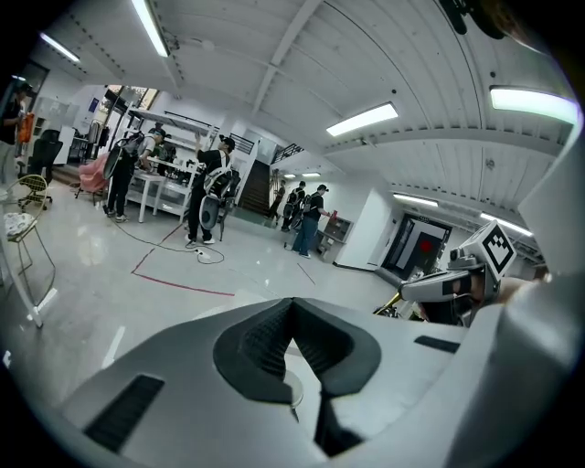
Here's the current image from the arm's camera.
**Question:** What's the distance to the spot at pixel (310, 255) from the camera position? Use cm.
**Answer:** It's roughly 368.8 centimeters from the lens.

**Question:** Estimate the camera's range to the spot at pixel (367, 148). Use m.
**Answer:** Around 2.343 meters.

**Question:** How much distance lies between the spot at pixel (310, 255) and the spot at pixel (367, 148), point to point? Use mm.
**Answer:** About 2909 millimeters, straight-line.

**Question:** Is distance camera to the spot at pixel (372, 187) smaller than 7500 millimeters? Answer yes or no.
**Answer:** yes

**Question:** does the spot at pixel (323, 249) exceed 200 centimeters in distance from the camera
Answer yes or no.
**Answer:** yes

